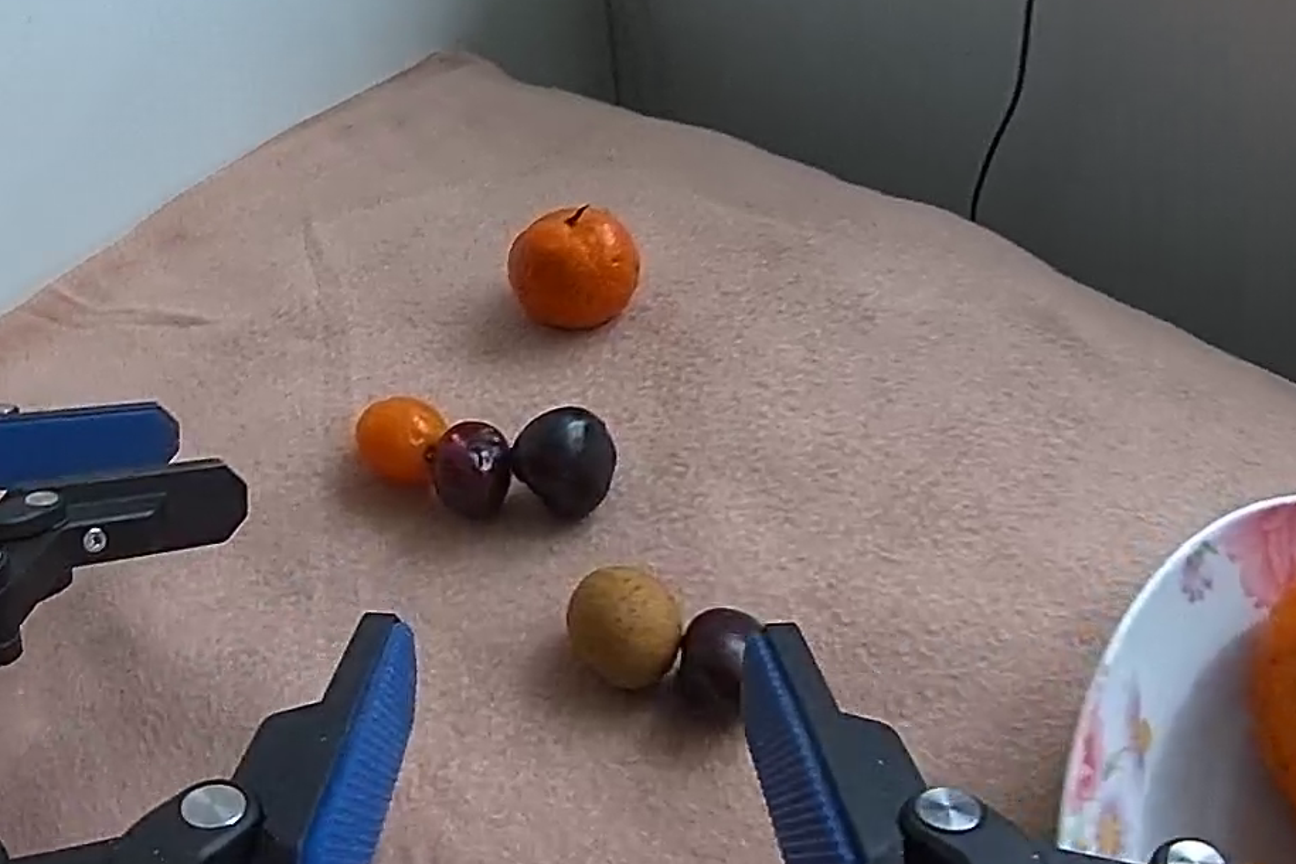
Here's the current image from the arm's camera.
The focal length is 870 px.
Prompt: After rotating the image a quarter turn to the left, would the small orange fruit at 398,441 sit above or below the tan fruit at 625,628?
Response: below

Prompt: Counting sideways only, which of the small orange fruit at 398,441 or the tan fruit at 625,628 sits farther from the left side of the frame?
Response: the tan fruit

